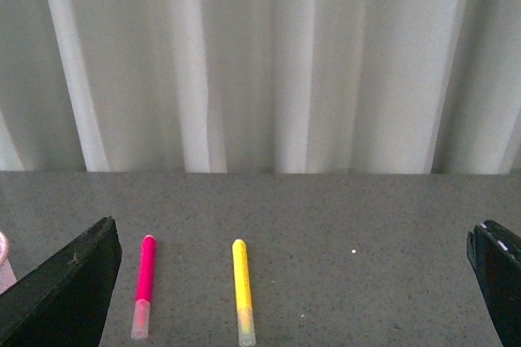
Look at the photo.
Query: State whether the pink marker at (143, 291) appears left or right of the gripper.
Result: Left
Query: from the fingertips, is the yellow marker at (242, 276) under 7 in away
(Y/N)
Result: N
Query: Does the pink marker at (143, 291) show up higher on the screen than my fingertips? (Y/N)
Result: N
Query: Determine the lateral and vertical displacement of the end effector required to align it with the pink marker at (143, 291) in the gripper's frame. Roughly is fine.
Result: 0.12 m to the left, then 0.29 m down
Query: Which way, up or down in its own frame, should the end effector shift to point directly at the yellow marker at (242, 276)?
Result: Down
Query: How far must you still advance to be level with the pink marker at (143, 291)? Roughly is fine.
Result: About 0.22 m
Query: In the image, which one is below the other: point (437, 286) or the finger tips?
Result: Point (437, 286)
